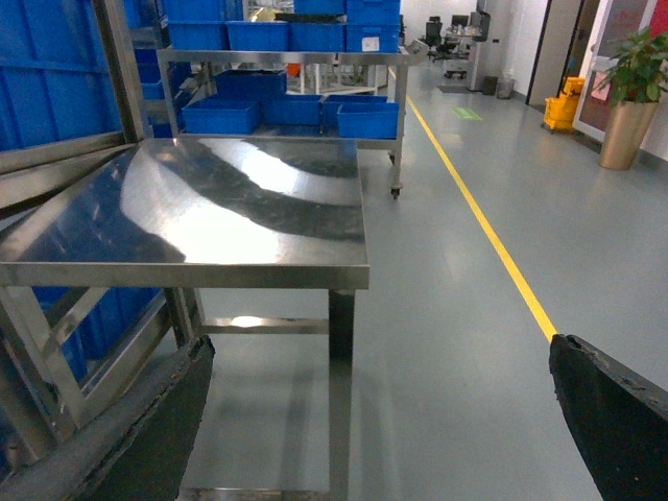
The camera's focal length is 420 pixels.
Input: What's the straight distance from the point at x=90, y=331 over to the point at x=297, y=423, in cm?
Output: 62.5 centimetres
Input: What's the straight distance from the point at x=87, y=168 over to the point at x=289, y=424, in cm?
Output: 87.3 centimetres
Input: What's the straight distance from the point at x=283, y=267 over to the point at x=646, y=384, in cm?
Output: 47.8 centimetres
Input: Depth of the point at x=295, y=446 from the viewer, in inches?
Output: 47.1 inches
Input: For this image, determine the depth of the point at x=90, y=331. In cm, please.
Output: 104.0 centimetres
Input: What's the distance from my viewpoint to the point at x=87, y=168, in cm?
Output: 85.1 centimetres
